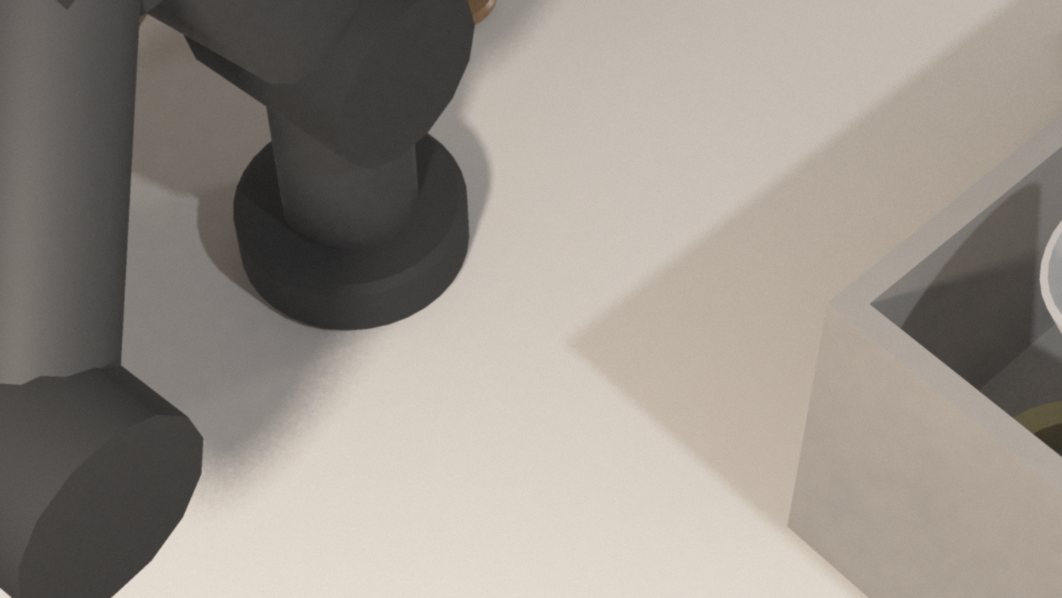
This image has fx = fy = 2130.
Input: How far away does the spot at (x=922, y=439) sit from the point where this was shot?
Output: Roughly 818 millimetres.
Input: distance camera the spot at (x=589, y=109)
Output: 1097 millimetres or so.
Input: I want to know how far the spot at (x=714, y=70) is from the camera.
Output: It's about 1112 millimetres away.
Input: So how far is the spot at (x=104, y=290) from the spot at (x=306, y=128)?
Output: Around 201 millimetres.
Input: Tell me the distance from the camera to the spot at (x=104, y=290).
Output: 728 millimetres.
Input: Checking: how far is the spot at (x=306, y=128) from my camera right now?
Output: Maybe 909 millimetres.
